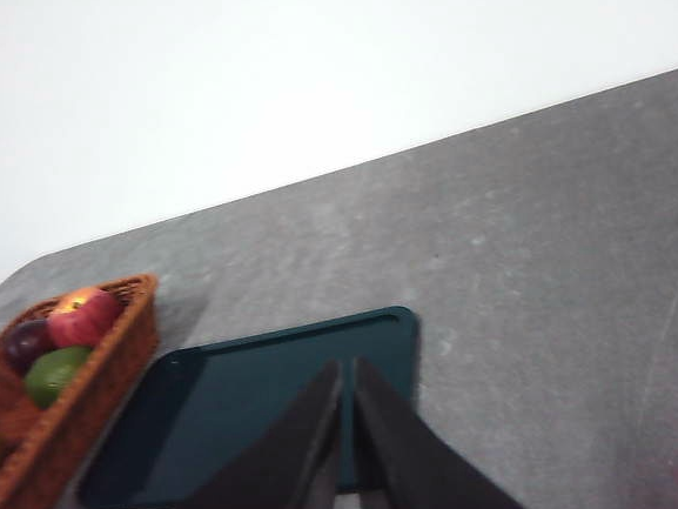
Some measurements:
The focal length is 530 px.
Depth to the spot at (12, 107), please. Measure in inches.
Somewhere near 32.3 inches.
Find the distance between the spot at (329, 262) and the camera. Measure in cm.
Depth: 56.2 centimeters.
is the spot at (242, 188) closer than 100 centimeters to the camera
Yes
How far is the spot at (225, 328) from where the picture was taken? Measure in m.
0.533 meters from the camera.
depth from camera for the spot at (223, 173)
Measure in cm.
The camera is 81.6 centimeters from the spot at (223, 173).
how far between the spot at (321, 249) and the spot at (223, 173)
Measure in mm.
Around 296 millimeters, point to point.
